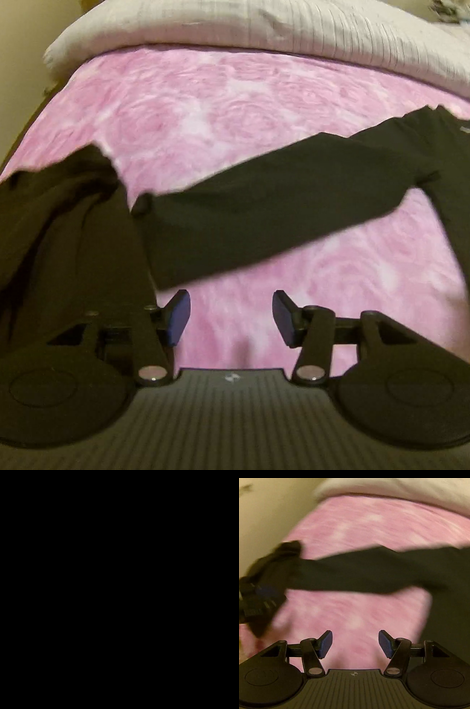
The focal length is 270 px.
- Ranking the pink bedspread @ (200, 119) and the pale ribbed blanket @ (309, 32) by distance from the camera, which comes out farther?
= pale ribbed blanket
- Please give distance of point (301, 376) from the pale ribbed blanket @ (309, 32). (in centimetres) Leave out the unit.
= 62.3
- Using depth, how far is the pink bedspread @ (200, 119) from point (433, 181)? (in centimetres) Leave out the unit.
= 37.9
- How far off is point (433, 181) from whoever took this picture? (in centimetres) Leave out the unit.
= 33.8
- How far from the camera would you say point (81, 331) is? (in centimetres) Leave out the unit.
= 8.2
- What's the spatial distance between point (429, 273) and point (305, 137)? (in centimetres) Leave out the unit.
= 25.3
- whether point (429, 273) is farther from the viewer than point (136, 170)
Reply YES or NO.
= NO
